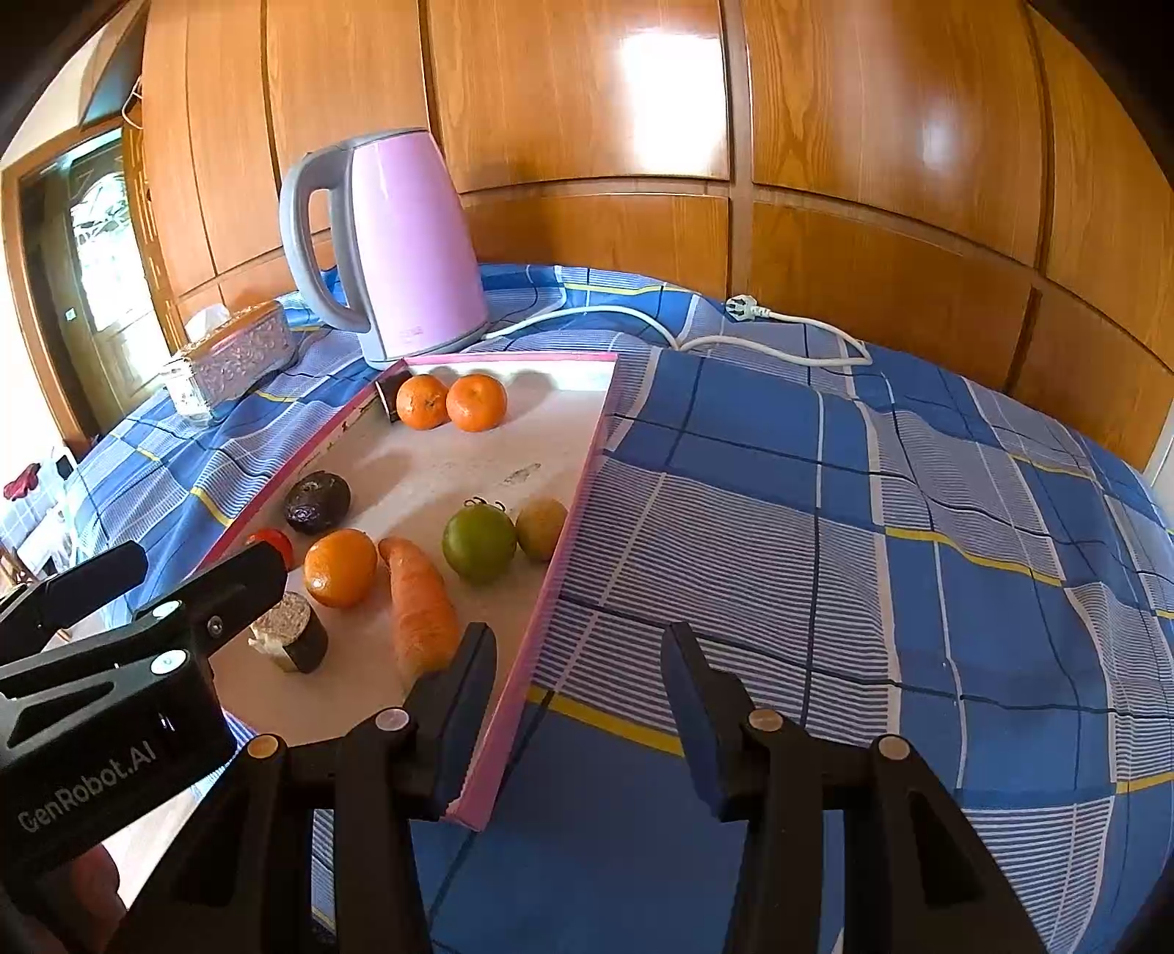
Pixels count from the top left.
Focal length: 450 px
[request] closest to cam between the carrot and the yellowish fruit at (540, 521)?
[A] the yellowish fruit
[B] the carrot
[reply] B
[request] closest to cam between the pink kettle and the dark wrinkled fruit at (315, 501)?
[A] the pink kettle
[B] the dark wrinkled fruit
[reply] B
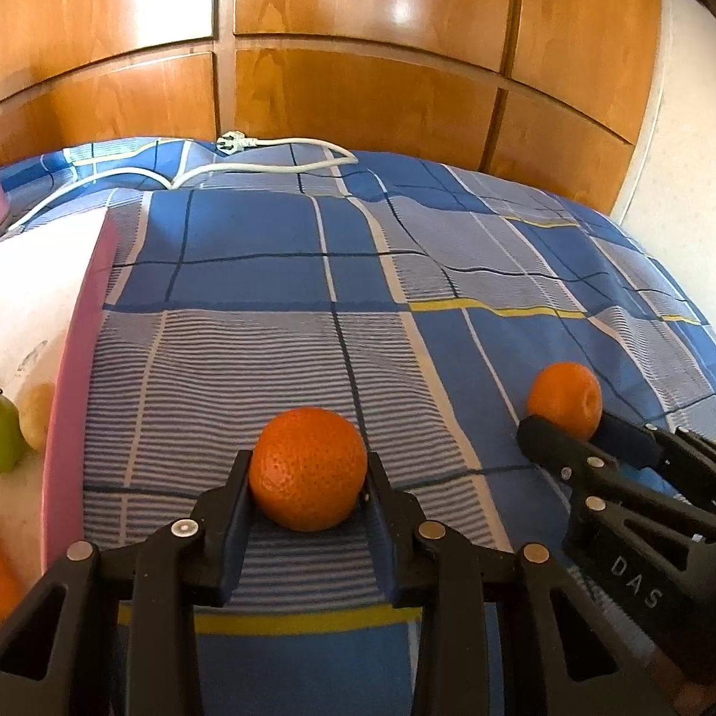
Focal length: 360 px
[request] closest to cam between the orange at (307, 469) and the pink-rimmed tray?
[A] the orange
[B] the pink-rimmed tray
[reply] A
